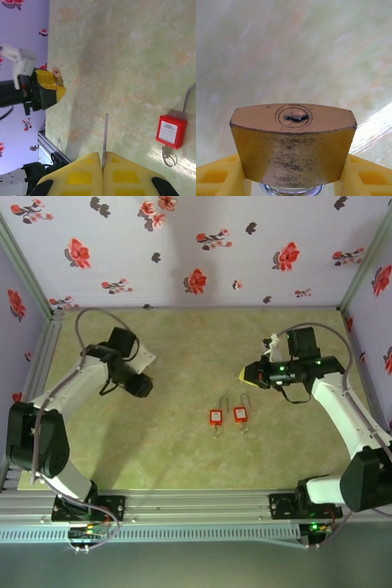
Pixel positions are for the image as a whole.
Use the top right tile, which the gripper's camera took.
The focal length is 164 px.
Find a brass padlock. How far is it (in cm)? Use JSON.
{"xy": [292, 141], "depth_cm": 5.9}
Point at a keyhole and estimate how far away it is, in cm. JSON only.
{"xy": [294, 116], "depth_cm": 6.3}
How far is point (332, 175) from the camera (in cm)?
7.3
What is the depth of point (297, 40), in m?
0.19
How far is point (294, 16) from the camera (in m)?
0.19
